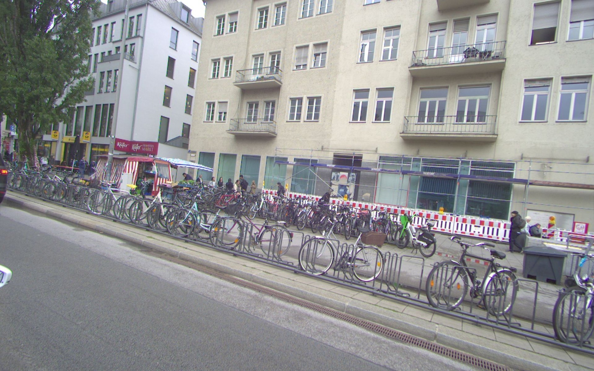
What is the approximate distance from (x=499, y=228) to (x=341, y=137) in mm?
10842

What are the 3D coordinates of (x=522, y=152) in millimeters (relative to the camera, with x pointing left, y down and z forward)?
(-11883, -2091, 16141)

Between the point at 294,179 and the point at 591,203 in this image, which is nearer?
the point at 591,203

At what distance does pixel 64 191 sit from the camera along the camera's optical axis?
10037 mm

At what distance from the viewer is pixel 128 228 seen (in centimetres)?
745

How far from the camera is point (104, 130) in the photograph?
35.9 meters

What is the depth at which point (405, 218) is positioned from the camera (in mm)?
9721

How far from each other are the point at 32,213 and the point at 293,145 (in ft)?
55.8

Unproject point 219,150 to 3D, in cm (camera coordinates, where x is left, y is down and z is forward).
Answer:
(704, -370, 2725)

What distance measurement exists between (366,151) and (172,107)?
2726 cm

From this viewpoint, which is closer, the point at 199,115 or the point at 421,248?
the point at 421,248

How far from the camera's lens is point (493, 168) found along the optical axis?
1656 cm

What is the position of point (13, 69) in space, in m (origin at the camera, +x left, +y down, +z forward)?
(21.22, -8.94, 22.78)

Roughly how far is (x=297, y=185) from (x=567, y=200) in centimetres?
1583

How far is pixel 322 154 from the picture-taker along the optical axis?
72.5 feet

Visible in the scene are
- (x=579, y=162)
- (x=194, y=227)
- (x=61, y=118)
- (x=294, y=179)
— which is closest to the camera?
(x=194, y=227)

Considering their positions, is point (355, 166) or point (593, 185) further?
point (355, 166)

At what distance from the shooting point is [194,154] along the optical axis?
2888cm

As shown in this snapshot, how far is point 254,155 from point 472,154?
15.9 m

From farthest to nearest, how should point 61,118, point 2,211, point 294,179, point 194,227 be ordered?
point 61,118 → point 294,179 → point 2,211 → point 194,227

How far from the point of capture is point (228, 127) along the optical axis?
26.9 meters

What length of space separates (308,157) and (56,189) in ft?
50.3

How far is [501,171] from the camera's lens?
646 inches
